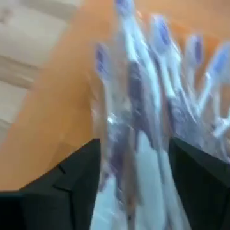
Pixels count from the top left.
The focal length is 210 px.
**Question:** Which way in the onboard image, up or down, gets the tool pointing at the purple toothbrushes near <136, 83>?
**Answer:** Up.

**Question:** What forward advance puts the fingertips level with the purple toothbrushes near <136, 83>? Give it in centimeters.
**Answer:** About 3.3 cm.

